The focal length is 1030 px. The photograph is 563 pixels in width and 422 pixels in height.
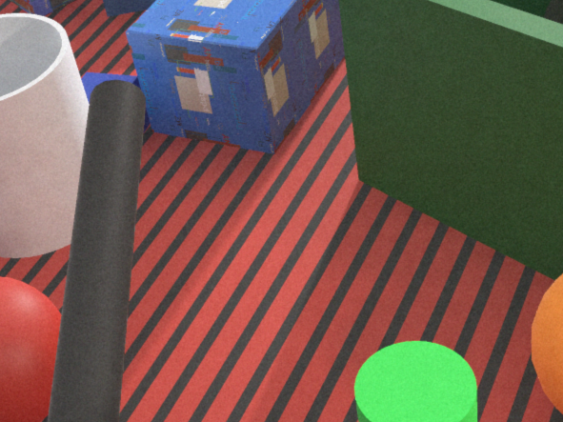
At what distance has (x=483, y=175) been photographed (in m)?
0.45

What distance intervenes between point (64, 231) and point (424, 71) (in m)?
0.20

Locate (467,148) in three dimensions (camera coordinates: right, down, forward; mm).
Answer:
(81, -27, 452)

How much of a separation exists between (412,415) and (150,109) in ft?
1.17

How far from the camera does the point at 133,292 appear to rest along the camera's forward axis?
0.49 m

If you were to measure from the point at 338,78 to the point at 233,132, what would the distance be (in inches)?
3.20

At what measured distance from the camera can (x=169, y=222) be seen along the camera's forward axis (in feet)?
1.72

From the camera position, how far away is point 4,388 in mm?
394

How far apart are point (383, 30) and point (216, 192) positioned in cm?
13.5

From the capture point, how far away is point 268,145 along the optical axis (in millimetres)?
550

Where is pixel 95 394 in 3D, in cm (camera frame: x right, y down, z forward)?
(-5.7, 5.6, 31.3)

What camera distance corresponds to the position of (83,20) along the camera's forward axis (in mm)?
694

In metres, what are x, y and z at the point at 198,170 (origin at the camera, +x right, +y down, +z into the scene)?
(-0.044, -0.022, 0.552)

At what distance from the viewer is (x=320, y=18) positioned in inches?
22.56

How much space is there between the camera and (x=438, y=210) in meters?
0.49

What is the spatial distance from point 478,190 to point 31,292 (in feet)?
0.65

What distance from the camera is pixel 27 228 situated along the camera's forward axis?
50.5cm
